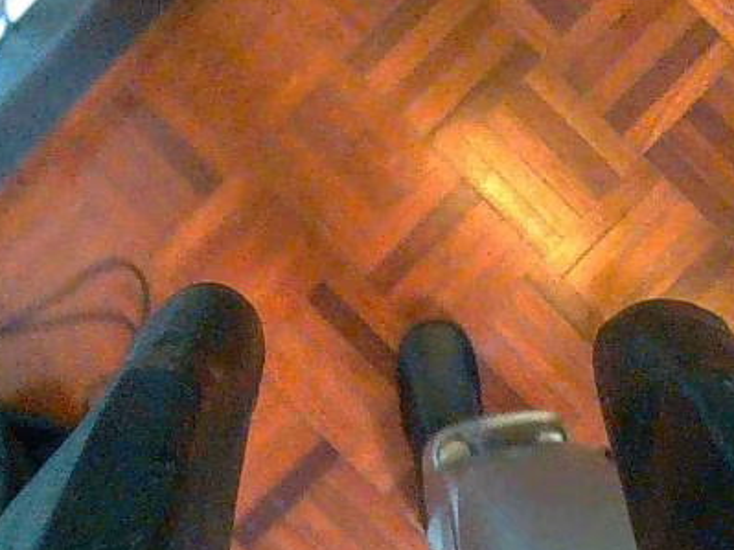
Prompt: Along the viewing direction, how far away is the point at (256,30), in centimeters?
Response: 66.8cm.

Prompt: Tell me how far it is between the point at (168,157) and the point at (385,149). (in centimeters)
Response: 19.3cm.

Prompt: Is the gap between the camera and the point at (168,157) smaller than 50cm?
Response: No.

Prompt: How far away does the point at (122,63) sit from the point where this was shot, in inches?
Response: 26.5in.

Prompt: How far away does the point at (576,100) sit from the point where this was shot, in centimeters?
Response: 66.0cm.

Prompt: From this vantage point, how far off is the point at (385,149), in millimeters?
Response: 666mm.

